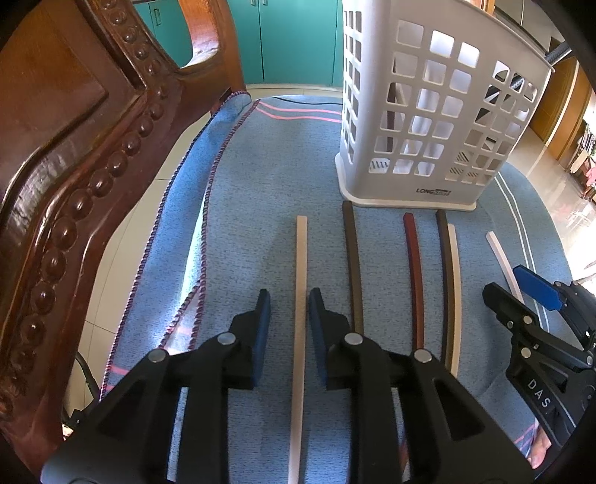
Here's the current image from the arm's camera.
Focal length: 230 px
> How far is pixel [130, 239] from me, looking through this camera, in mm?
712 millimeters
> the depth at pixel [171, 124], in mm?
108 millimeters
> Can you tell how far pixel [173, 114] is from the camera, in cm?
10.8 centimeters
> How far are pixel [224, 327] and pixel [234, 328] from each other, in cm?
2.9 centimeters
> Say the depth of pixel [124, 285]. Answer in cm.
62.9 centimeters
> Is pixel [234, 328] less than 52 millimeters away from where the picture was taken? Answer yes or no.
No
